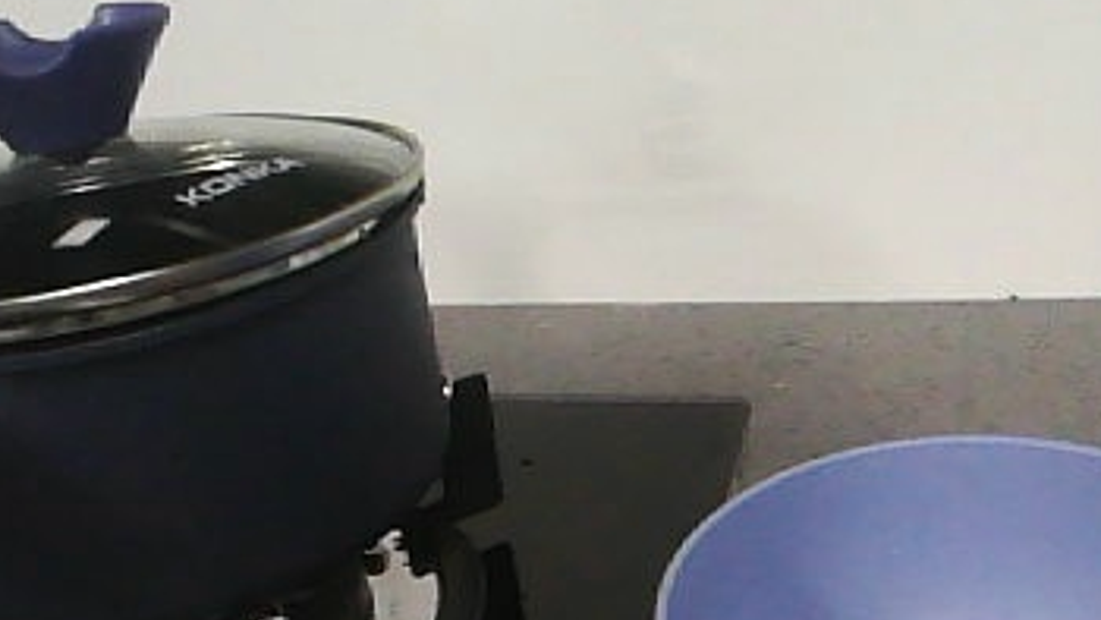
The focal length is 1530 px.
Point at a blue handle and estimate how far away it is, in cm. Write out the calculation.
Location: (45, 95)
Endpoints: (38, 39), (54, 154)
Apparent size = √((54 − 38)² + (154 − 39)²) = 116 px
Physical size ≈ 2.9 cm
Depth = focal length × physical size / apparent size = 1530 × 2.9 / 116 = 38.2 cm
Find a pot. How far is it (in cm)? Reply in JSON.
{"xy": [114, 372], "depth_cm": 34.7}
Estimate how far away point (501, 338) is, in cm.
67.8
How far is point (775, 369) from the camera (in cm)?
62.8
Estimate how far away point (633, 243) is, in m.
0.691
